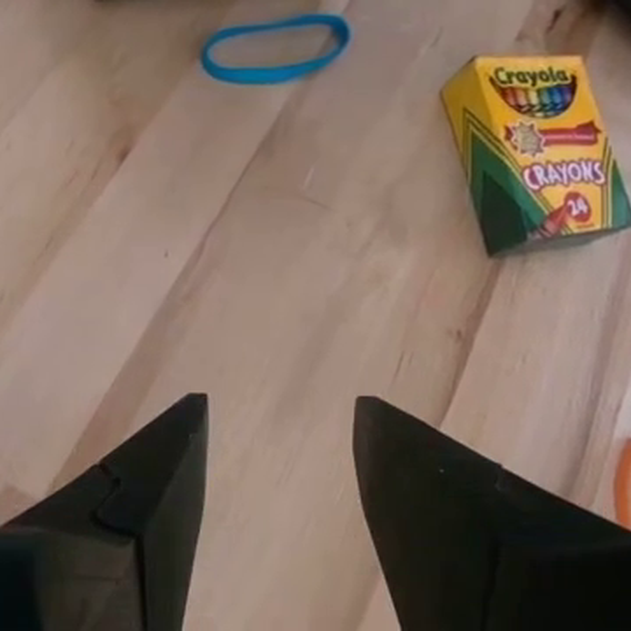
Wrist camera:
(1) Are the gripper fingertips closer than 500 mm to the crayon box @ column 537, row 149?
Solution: yes
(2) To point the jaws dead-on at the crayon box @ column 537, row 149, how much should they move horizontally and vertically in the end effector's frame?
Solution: 136 mm right, then 36 mm up
